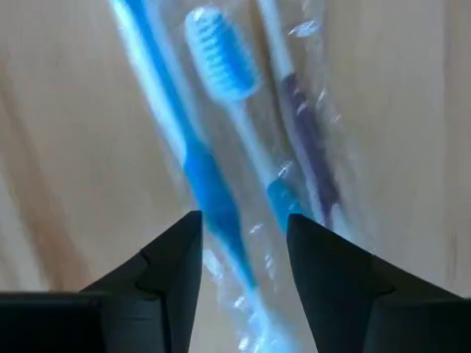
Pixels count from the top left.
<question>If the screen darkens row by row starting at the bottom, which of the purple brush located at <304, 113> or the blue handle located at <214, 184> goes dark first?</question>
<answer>the blue handle</answer>
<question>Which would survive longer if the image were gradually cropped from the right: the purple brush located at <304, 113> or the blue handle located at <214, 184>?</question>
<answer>the blue handle</answer>
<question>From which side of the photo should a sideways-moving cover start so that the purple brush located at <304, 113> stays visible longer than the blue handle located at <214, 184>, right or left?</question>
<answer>left</answer>
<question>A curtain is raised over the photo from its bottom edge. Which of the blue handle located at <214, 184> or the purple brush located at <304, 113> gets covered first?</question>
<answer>the blue handle</answer>
